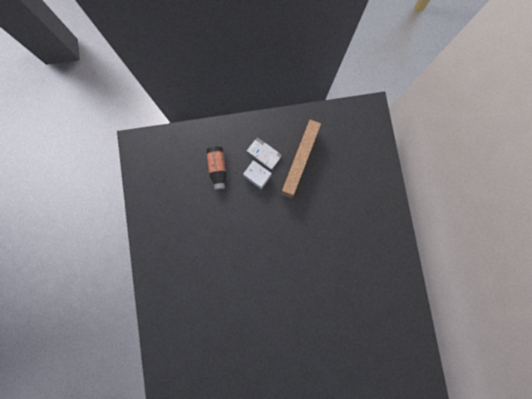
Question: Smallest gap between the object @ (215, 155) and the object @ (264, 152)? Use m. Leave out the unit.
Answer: 0.069

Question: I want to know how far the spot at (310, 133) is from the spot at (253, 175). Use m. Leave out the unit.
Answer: 0.197

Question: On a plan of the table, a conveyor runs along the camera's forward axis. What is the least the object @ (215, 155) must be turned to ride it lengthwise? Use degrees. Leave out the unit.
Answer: 12

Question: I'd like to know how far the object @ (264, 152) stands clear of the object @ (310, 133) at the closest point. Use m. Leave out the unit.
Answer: 0.038

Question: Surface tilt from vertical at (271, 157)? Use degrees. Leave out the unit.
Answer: 90

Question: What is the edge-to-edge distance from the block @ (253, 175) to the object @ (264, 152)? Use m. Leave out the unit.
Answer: 0.017

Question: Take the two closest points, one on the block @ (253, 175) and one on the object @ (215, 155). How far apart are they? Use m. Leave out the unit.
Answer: 0.050

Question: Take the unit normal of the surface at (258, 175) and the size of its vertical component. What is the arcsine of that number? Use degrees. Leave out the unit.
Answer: 90

